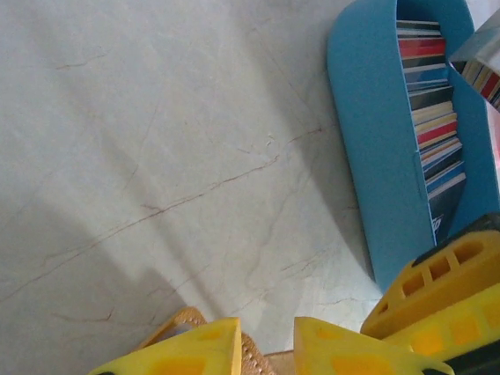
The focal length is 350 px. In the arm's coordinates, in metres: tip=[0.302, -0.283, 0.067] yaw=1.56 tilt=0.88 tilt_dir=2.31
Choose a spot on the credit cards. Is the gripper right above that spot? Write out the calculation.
Credit cards: at (432, 107)
Spot straight below the gripper: (184, 310)
Error right in the image: about 0.143 m
Error up in the image: about 0.104 m
Image right, in the arm's axes = (cos(yaw), sin(yaw)) = (cos(1.56), sin(1.56)) = (0.011, 1.000)
Image up, in the arm's axes = (-sin(yaw), cos(yaw)) = (-1.000, 0.011)
Move = error right * image right + error up * image up = 0.143 * (0.011, 1.000) + 0.104 * (-1.000, 0.011) = (-0.102, 0.144) m
New position = tip + move = (0.302, -0.283) + (-0.102, 0.144) = (0.200, -0.139) m
Distance to move = sqrt((-0.102)^2 + 0.144^2) = 0.176 m
Lined up (within 0.02 m)? 0.176 >= 0.02, so no
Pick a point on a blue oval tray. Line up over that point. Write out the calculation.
Blue oval tray: at (374, 143)
Spot straight below the gripper: (184, 310)
Error right in the image: about 0.087 m
Error up in the image: about 0.073 m
Image right, in the arm's axes = (cos(yaw), sin(yaw)) = (cos(1.56), sin(1.56)) = (0.011, 1.000)
Image up, in the arm's axes = (-sin(yaw), cos(yaw)) = (-1.000, 0.011)
Move = error right * image right + error up * image up = 0.087 * (0.011, 1.000) + 0.073 * (-1.000, 0.011) = (-0.072, 0.088) m
New position = tip + move = (0.302, -0.283) + (-0.072, 0.088) = (0.230, -0.195) m
Distance to move = sqrt((-0.072)^2 + 0.088^2) = 0.114 m
Lined up to begin with (within 0.02 m)? 0.114 >= 0.02, so no
